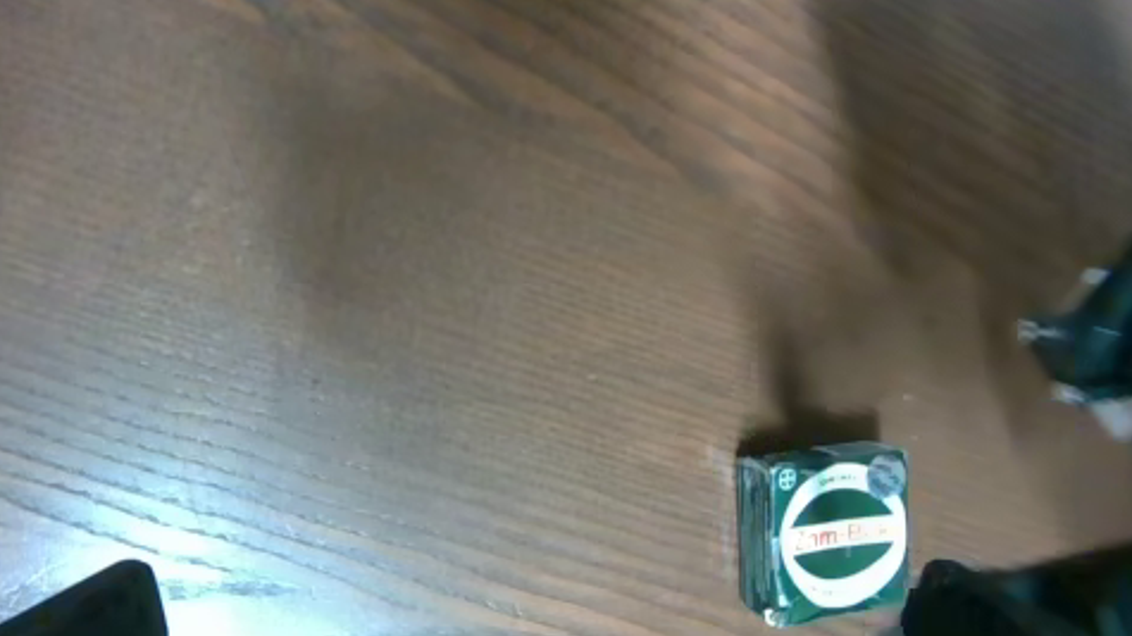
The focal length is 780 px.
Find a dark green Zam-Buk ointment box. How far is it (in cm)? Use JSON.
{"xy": [825, 494], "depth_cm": 29.0}
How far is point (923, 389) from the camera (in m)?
0.336
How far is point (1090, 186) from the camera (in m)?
0.364
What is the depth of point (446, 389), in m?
0.275
